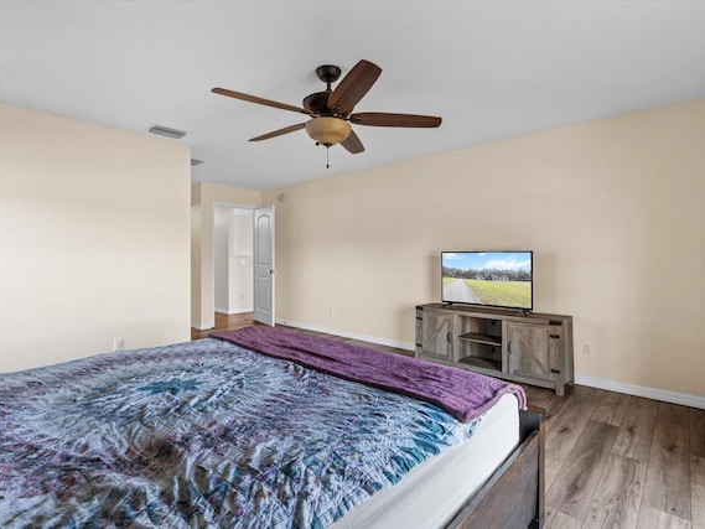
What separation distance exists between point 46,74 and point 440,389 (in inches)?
131

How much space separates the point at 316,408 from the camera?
4.70 feet

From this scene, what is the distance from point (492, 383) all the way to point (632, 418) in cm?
197

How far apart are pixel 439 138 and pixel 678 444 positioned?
10.5ft

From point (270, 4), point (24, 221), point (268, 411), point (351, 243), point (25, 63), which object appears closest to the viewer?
point (268, 411)

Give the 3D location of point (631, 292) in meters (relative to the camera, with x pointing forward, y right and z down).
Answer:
(3.26, 2.48, 0.25)

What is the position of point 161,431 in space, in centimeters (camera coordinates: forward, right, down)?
(124, -64, 56)

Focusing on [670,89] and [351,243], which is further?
[351,243]

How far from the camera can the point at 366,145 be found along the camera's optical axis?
164 inches

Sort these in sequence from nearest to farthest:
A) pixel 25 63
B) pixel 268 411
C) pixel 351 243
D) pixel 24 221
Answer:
pixel 268 411 → pixel 25 63 → pixel 24 221 → pixel 351 243

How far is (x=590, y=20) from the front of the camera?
200cm

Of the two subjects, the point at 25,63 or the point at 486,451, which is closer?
the point at 486,451

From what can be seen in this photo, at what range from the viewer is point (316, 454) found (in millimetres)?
1079

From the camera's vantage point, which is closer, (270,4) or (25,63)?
(270,4)

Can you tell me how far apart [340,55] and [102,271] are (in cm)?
300

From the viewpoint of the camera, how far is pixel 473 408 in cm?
143

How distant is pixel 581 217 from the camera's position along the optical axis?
11.5 feet

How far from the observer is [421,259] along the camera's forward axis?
15.3 ft

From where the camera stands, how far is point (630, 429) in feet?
8.63

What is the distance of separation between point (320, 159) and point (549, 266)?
2.94 m

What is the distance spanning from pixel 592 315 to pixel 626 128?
1.72 meters

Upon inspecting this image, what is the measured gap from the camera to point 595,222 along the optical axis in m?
3.43

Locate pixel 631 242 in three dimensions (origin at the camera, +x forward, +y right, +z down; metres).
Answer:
(3.26, 2.48, -0.20)
